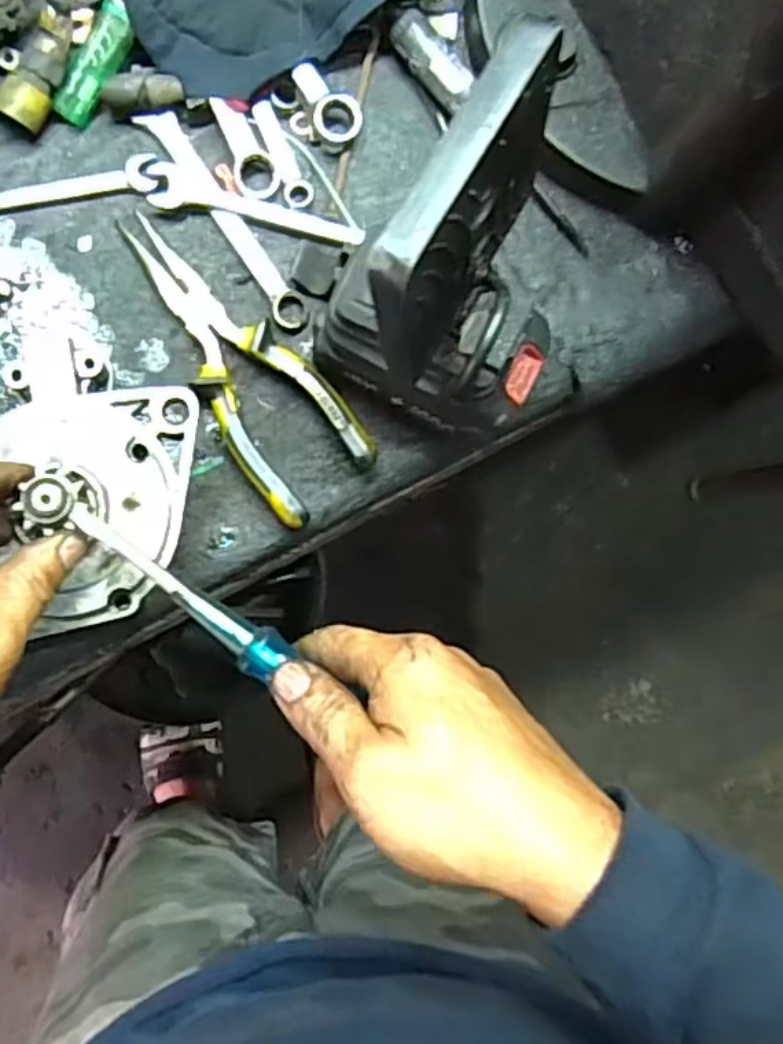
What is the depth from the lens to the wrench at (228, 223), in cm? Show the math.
Edge pixels: (151, 114), (302, 328)
Actual size across the line of sight ≈ 15.2 cm
Apparent size = sqrt((302 - 151)^2 + (328 - 114)^2) = 262 px
Focal length ≈ 830 px
Depth = focal length * actual size / apparent size = 830 * 15.2 / 262 = 48.2 cm
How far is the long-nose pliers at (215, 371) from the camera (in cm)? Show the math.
Edge pixels: (137, 213), (303, 526)
Actual size across the line of sight ≈ 19.9 cm
Apparent size = sqrt((303 - 137)^2 + (526 - 213)^2) = 354 px
Depth = focal length * actual size / apparent size = 830 * 19.9 / 354 = 46.7 cm
